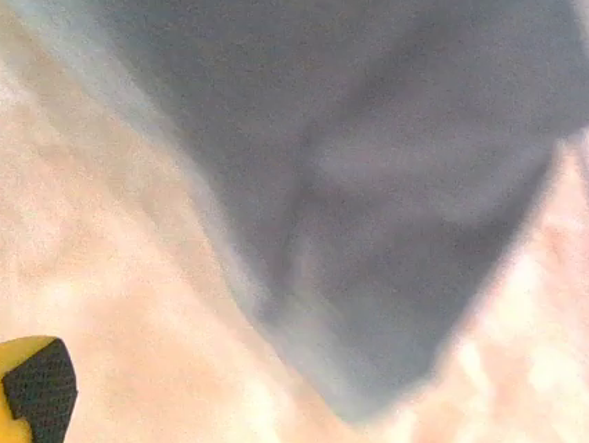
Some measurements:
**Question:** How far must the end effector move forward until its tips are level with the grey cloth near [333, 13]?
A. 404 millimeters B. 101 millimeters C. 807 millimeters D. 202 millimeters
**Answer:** B.

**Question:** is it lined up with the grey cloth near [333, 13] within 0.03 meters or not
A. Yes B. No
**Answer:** B.

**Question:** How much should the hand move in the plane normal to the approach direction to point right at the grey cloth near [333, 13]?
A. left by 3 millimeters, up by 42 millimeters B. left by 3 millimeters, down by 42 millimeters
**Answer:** A.

